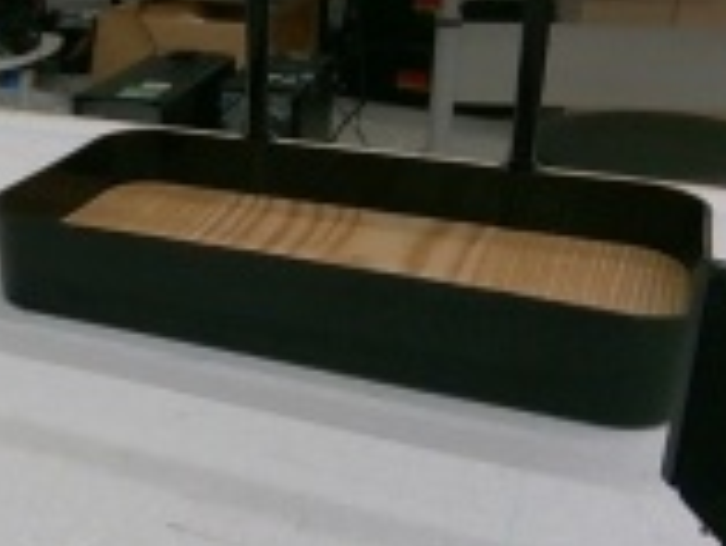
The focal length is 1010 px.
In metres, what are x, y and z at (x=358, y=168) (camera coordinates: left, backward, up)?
(0.003, -0.349, 0.035)

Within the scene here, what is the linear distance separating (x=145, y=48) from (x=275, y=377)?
8.068ft

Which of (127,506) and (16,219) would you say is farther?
(16,219)

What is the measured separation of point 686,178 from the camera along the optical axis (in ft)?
3.697

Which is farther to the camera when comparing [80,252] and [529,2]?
[529,2]

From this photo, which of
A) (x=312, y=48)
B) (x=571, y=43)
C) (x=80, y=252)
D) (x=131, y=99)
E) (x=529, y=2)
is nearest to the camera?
(x=80, y=252)

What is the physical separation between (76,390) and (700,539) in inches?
5.68

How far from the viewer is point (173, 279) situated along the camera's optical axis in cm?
27.0

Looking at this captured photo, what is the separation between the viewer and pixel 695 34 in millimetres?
1849

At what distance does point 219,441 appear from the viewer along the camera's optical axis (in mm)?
234

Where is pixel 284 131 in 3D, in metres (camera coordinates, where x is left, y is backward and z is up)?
(0.141, -1.769, 0.247)

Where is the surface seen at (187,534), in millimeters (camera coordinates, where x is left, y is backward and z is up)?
(36, -204, -54)

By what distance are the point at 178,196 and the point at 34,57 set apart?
272.8cm

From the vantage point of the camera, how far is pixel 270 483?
0.726 feet

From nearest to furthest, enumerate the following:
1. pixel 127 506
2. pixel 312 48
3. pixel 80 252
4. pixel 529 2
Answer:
pixel 127 506, pixel 80 252, pixel 529 2, pixel 312 48

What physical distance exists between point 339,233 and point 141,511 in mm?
143

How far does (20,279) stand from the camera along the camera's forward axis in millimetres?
284

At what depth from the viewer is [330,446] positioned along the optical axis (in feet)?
0.777

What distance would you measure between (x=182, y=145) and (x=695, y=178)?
865 millimetres

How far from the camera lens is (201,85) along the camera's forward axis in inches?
68.79

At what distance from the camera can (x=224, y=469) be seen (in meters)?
0.224

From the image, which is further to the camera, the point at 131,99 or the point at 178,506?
the point at 131,99

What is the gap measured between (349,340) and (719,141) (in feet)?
3.539
